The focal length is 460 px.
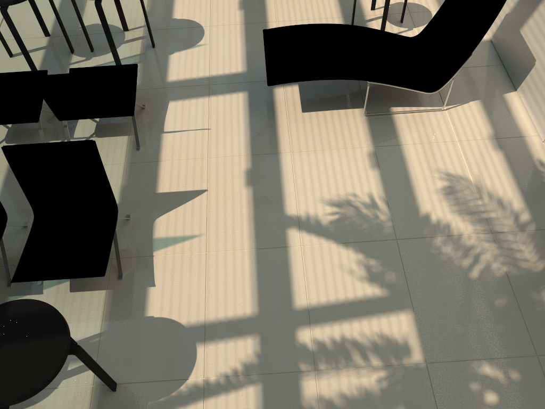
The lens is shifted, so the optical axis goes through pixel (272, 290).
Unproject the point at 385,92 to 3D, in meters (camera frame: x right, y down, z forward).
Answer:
(1.21, -2.13, 4.98)

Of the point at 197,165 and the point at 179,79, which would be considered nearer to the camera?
the point at 197,165

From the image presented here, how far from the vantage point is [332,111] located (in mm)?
4851

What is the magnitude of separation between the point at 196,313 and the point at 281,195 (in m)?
1.40

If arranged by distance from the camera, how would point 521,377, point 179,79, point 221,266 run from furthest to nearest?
point 179,79 > point 221,266 > point 521,377

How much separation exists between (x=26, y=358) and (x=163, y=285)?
4.34 feet

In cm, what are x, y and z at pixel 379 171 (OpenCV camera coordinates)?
(102, -113, 440)

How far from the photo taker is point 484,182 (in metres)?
4.29

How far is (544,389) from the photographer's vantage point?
329 centimetres

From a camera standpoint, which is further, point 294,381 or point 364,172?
point 364,172

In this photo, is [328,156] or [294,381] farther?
[328,156]

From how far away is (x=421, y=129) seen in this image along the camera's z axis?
4.67 m

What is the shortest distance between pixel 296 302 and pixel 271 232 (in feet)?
2.39

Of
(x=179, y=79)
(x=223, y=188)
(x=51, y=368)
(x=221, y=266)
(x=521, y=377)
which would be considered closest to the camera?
(x=51, y=368)

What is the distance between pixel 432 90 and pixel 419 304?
7.61 feet

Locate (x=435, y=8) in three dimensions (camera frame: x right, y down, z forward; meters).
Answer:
(2.01, -3.50, 5.75)

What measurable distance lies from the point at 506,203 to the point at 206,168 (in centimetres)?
279

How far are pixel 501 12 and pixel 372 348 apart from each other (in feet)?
14.3

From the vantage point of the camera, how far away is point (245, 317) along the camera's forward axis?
3666 millimetres

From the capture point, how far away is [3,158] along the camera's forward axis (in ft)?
15.3

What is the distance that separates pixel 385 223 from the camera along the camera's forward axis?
4090 millimetres

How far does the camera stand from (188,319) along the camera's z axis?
3.67 m

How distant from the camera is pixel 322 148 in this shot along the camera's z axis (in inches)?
180
